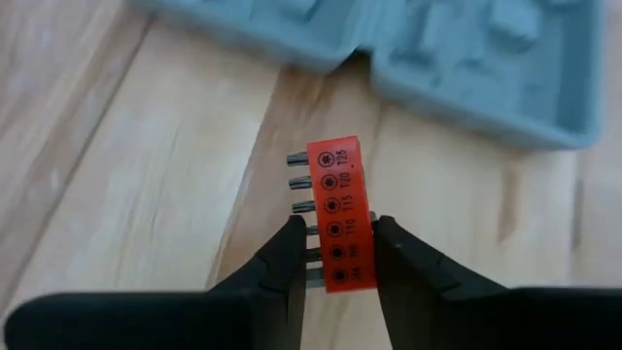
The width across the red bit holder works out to 16 mm.
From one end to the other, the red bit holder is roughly 48 mm.
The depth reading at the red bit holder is 99 mm.
